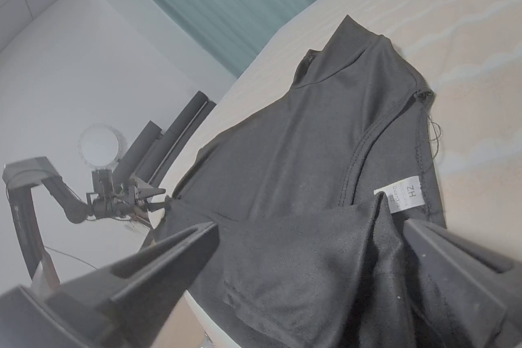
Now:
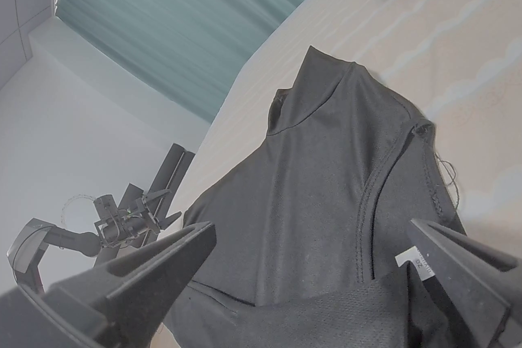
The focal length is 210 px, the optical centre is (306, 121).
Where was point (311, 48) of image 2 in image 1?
[347, 17]
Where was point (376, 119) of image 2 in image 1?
[388, 84]
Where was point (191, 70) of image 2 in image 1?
[229, 24]
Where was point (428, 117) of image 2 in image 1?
[431, 87]
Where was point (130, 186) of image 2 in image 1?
[150, 123]
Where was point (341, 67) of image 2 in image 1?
[369, 38]
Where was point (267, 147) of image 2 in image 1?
[288, 98]
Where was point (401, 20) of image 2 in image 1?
[434, 7]
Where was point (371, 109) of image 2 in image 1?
[385, 75]
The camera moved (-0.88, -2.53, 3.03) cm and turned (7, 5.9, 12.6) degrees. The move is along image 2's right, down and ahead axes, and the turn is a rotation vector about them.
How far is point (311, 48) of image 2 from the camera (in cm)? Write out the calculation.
In image 1: (347, 17)
Lens distortion: too large to triangulate
Estimated depth ≈ 31.5 cm
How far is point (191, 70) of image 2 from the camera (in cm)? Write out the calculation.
In image 1: (229, 24)
Lens distortion: too large to triangulate
Estimated depth ≈ 204.5 cm
